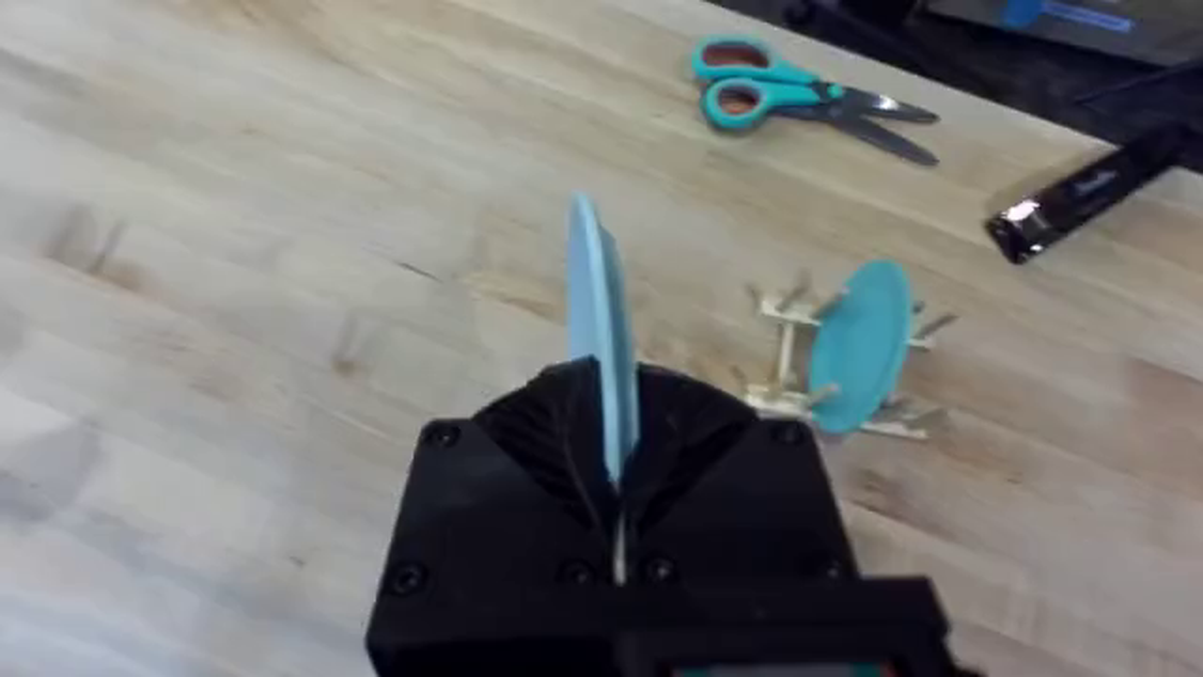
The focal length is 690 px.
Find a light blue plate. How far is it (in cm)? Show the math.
Location: (858, 356)
Endpoints: (832, 434), (889, 262)
Size in the image = sqrt((889 - 832)^2 + (434 - 262)^2) = 181 px
Real size: about 11.2 cm
Distance = focal length * real size / size in the image = 690 * 11.2 / 181 = 42.7 cm
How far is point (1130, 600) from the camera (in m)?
0.47
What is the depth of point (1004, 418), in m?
0.50
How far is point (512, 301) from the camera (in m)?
0.50
